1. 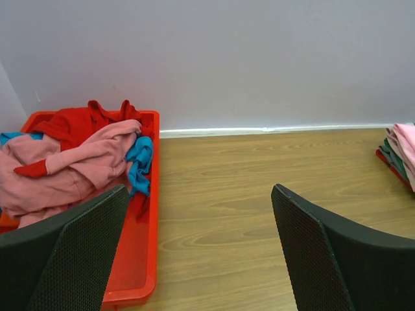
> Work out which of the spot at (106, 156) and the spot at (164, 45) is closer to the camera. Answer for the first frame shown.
The nearer one is the spot at (106, 156).
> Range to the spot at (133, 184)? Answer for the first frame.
48 cm or so.
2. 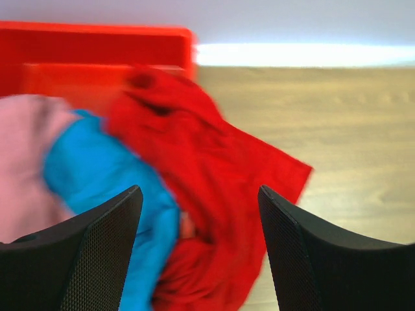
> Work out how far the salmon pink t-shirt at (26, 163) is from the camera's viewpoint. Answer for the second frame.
About 25 cm from the camera.
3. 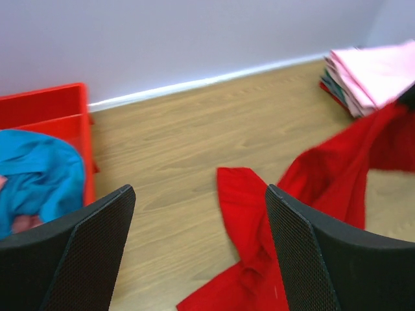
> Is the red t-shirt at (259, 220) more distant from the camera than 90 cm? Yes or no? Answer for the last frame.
no
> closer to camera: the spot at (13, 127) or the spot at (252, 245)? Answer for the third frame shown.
That's the spot at (252, 245).
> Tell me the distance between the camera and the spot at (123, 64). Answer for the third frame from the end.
Roughly 57 cm.
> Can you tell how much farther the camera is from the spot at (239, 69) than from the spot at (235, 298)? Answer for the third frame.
It's 38 cm farther away.
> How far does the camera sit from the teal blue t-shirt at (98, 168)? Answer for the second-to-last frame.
Depth: 28 cm.
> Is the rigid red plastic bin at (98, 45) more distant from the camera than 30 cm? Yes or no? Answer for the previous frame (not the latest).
yes
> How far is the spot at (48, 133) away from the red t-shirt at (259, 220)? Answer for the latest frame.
It comes to 50 cm.
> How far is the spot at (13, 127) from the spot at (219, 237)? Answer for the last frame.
Just about 53 cm.
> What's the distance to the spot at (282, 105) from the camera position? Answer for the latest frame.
Roughly 64 cm.
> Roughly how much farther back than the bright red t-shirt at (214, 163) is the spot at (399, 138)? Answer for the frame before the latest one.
My estimate is 13 cm.
